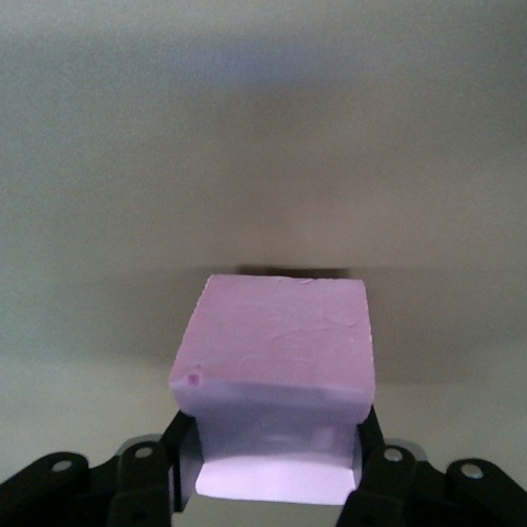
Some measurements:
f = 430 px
Tell me the width of the pink block in the real world. Give it in m. Just the number. 0.060
How much distance separates the camera from the pink block? Give it in m. Just the number. 0.128
